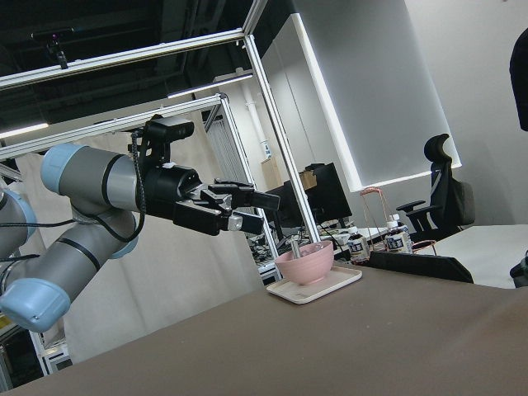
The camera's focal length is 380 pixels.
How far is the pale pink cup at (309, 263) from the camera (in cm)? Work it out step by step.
Real size ≈ 16.8 cm
Edge pixels: (282, 273), (332, 256)
Apparent size = √((332 − 282)² + (273 − 256)²) = 53 px
Depth = focal length × real size / apparent size = 380 × 16.8 / 53 = 120.5 cm
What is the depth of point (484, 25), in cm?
262.8
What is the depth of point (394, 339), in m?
0.656
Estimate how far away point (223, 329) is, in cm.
103.5
